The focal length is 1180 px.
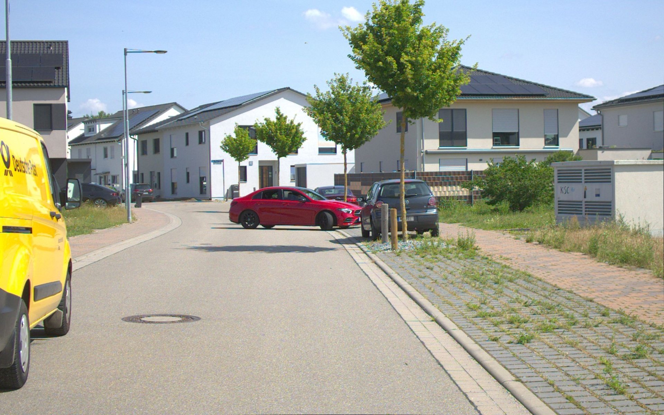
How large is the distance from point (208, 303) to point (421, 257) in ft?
27.1

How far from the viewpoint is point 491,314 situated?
42.6 feet

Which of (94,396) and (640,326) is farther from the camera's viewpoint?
(640,326)

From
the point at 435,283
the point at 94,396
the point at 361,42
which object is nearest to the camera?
the point at 94,396

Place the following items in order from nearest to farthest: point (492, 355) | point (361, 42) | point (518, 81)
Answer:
1. point (492, 355)
2. point (361, 42)
3. point (518, 81)

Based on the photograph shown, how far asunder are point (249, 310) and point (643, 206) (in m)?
17.1

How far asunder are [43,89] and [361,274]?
44657 millimetres

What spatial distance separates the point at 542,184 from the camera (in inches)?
1672

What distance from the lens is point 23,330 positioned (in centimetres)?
829

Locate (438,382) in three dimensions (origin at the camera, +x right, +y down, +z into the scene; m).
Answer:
(0.83, 1.37, 9.10)

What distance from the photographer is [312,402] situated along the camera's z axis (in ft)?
27.3

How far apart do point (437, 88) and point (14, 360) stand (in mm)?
18029

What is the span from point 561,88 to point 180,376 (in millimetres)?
60991

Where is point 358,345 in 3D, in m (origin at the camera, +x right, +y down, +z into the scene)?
(0.27, 1.32, 11.04)

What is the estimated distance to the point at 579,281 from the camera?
16508 mm

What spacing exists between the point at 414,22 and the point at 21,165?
17217 millimetres

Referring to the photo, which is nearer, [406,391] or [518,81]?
[406,391]

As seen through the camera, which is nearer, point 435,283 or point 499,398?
point 499,398

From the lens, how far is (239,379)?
9.21 m

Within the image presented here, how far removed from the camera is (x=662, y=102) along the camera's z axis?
242 feet

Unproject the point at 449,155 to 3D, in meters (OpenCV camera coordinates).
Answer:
(6.56, -2.59, 65.03)

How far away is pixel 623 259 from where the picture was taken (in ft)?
63.0

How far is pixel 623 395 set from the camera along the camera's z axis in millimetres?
8247
